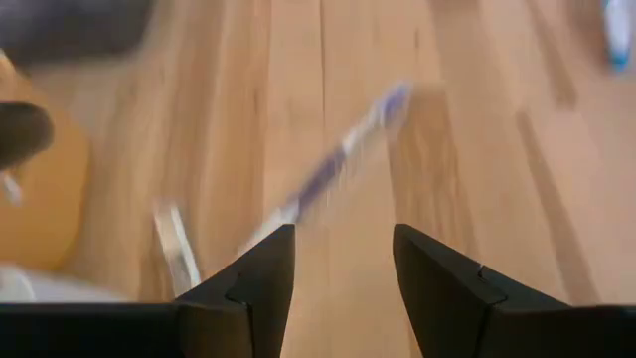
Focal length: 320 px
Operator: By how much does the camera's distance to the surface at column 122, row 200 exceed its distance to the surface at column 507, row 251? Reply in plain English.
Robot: The depth gap between the surface at column 507, row 251 and the farther surface at column 122, row 200 is 4.2 centimeters.
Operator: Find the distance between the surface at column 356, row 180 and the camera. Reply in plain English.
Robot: The camera is separated from the surface at column 356, row 180 by 22.0 centimeters.
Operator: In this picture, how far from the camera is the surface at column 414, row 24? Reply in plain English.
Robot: The range from the camera to the surface at column 414, row 24 is 26.5 centimeters.
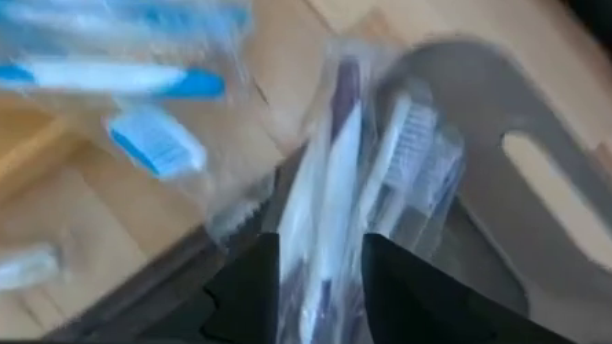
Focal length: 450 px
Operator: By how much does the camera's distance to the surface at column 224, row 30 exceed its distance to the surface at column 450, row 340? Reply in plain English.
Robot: The depth gap between the surface at column 450, row 340 and the farther surface at column 224, row 30 is 6.1 centimeters.
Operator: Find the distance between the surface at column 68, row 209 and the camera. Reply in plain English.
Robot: The camera is separated from the surface at column 68, row 209 by 19.4 centimeters.
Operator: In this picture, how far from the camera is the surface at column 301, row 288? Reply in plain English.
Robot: The range from the camera to the surface at column 301, row 288 is 13.6 centimeters.
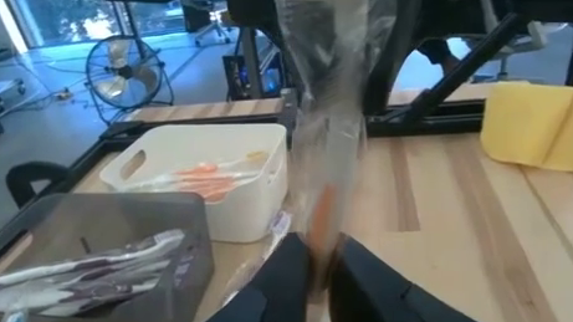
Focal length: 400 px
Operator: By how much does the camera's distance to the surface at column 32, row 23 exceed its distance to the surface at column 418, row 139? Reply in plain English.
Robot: The depth gap between the surface at column 418, row 139 and the farther surface at column 32, row 23 is 393.6 centimeters.
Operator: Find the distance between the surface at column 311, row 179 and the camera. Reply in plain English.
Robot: The camera is separated from the surface at column 311, row 179 by 8.4 centimeters.
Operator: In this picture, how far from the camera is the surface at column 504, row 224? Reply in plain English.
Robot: The range from the camera to the surface at column 504, row 224 is 40.9 centimeters.
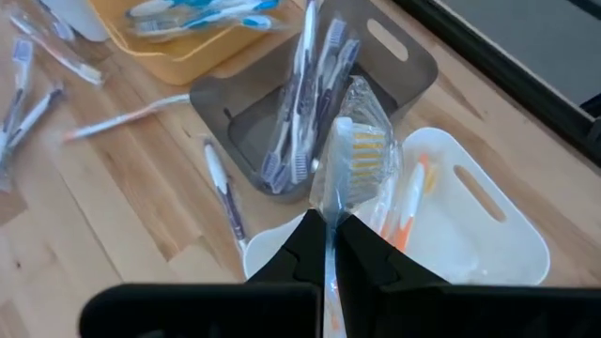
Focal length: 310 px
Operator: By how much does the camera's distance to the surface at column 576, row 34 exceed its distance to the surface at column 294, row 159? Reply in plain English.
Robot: The depth gap between the surface at column 294, row 159 and the farther surface at column 576, row 34 is 9.5 centimeters.
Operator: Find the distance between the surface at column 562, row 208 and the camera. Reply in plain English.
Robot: The camera is separated from the surface at column 562, row 208 by 30.6 centimeters.
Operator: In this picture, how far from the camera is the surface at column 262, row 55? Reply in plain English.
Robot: The range from the camera to the surface at column 262, row 55 is 37.5 centimeters.
